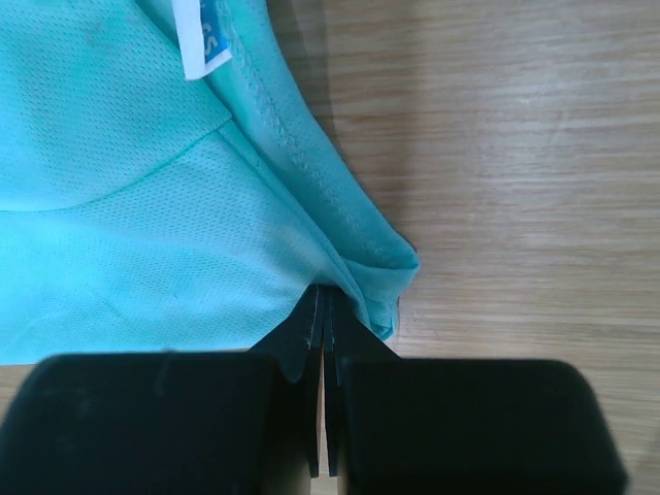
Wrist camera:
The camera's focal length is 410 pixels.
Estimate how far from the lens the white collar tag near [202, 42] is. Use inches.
4 in
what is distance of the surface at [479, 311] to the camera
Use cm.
14 cm
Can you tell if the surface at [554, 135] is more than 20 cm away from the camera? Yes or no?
no
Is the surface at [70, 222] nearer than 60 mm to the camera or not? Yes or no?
no
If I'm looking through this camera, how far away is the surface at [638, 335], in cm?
14 cm
